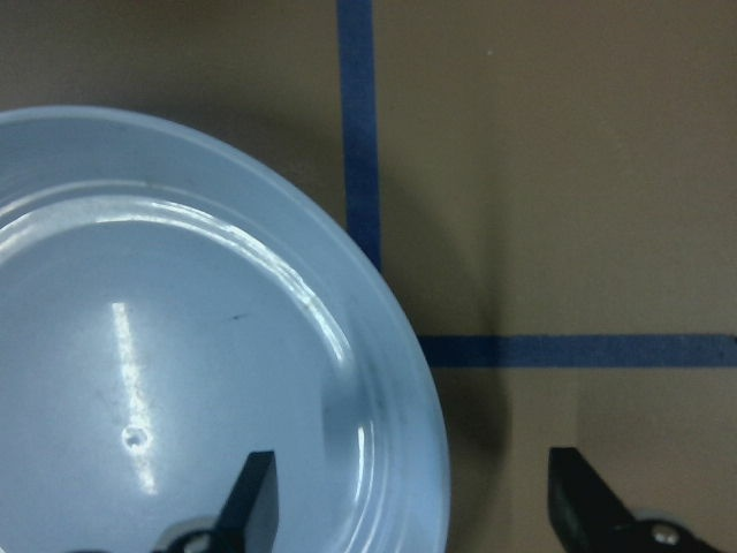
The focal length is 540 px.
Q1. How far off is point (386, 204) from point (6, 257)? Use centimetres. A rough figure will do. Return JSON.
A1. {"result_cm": 12}

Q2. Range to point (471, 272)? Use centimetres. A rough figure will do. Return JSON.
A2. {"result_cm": 16}

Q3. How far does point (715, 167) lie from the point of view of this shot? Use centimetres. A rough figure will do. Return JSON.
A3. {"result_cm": 15}

